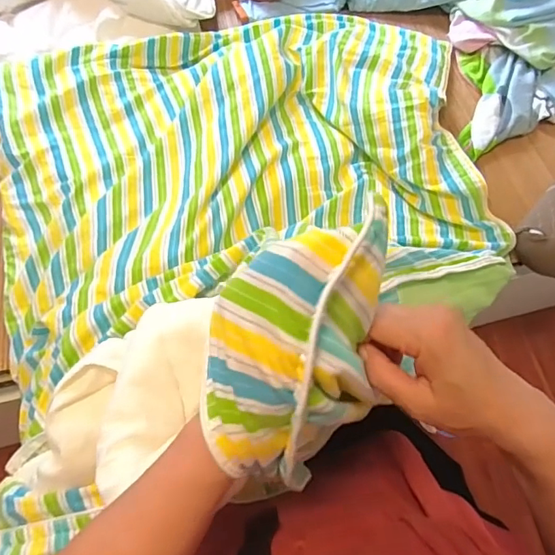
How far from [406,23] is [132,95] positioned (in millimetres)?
649

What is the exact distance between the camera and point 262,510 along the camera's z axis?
1.503ft

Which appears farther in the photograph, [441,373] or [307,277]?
[441,373]

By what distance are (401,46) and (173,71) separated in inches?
18.81

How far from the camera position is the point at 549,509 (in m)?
0.322

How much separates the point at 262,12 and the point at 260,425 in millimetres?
974

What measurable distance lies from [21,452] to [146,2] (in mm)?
807

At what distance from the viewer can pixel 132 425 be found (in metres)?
0.461

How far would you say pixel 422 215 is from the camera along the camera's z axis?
2.543 feet

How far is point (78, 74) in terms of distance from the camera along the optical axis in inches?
32.74

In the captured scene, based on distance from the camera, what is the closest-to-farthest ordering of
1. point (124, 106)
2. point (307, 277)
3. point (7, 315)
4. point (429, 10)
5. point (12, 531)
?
point (307, 277) < point (12, 531) < point (7, 315) < point (124, 106) < point (429, 10)

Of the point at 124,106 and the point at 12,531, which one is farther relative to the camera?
the point at 124,106

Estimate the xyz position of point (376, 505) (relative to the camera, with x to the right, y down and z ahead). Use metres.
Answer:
(0.082, 0.184, 0.414)

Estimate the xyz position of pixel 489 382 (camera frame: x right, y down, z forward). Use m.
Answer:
(0.133, 0.064, 0.304)

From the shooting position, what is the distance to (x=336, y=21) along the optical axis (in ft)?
3.121

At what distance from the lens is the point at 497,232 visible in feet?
2.401

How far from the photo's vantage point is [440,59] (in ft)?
3.076

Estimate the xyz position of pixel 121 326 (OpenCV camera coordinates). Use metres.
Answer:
(-0.187, 0.056, 0.582)

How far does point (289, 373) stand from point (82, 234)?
53.6 centimetres

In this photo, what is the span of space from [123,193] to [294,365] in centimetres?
56.9

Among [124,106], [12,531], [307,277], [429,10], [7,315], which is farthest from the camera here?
[429,10]

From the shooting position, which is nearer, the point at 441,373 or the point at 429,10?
the point at 441,373

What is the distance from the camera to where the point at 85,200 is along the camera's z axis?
29.16 inches
